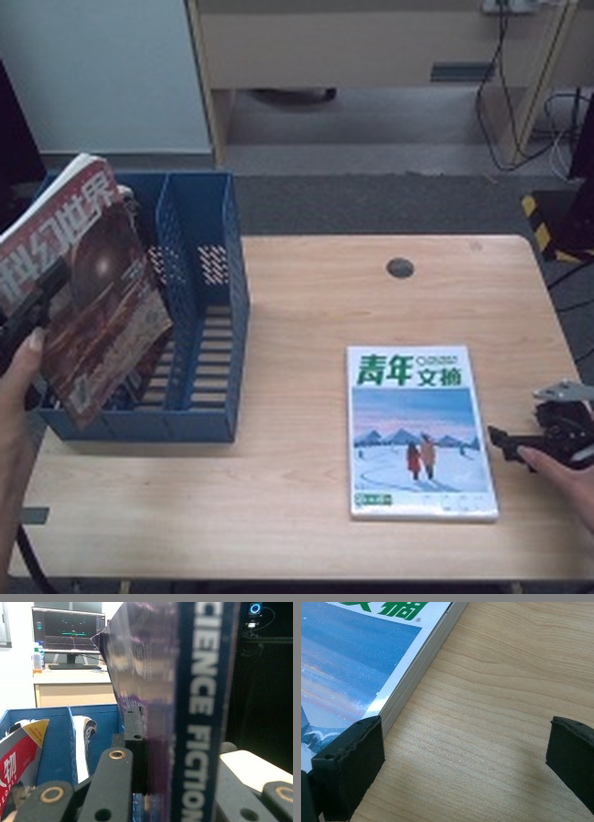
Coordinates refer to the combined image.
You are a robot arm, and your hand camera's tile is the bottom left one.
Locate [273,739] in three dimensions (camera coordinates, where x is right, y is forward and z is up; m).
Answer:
(0.950, 1.585, -0.204)

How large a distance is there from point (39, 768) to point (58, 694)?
3.935 feet

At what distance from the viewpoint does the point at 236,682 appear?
163.3cm

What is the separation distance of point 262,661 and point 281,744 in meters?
0.630

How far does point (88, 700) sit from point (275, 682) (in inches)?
54.10

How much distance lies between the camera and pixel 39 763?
0.294 m

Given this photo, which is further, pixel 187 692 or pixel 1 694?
pixel 1 694

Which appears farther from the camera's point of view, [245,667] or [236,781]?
[245,667]

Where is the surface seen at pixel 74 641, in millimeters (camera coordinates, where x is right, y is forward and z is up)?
(-634, 1687, 618)

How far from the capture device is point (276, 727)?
61.21 inches

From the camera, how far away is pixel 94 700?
1507 mm

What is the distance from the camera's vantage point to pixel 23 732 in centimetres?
22.8

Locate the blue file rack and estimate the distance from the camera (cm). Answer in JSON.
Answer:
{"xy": [57, 735], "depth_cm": 29.5}

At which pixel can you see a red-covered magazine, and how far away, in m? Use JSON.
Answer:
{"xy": [2, 781], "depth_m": 0.181}

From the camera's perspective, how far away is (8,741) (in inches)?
7.67

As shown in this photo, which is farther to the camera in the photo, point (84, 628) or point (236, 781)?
point (84, 628)

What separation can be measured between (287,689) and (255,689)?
8.59 inches

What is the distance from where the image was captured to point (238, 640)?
1557 mm

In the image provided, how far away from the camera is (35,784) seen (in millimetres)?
304
